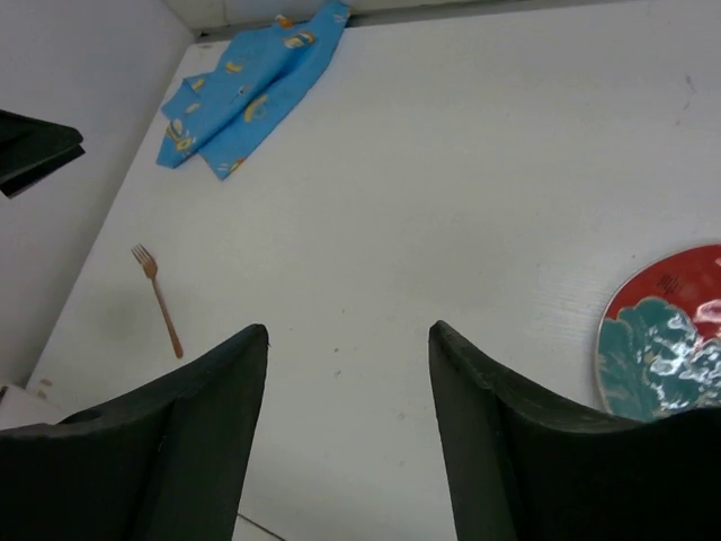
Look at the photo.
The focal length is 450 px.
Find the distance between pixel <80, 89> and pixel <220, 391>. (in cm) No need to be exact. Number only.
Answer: 85
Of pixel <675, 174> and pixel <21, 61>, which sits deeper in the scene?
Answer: pixel <21, 61>
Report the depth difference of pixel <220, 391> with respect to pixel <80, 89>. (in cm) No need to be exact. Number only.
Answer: -64
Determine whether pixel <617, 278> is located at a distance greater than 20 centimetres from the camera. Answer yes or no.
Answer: yes
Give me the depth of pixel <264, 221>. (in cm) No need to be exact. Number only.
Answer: 63
